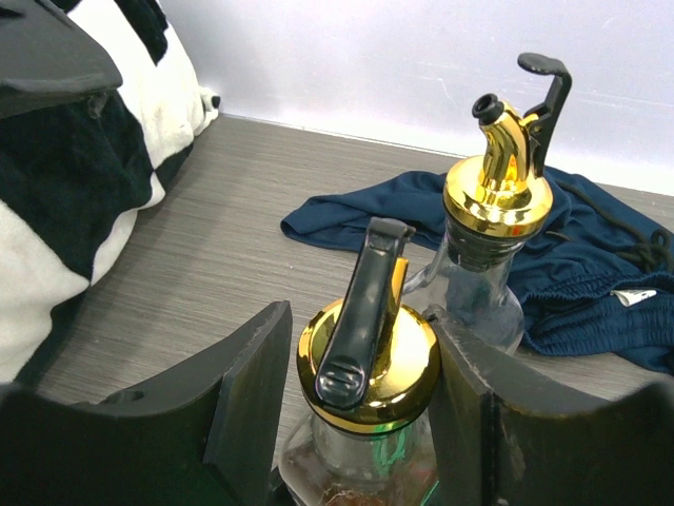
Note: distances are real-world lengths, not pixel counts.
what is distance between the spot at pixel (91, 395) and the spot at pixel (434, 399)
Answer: Around 358 mm.
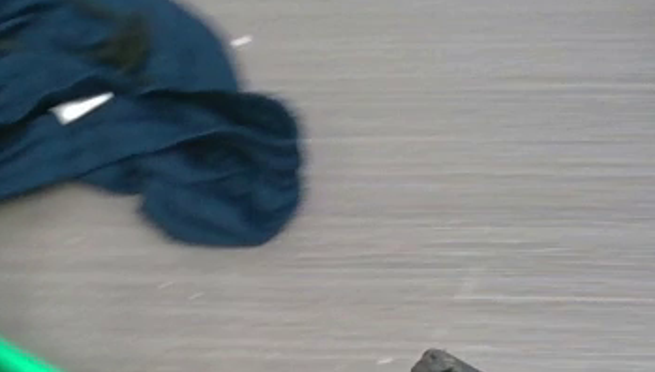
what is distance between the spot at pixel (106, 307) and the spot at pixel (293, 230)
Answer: Around 138 mm.
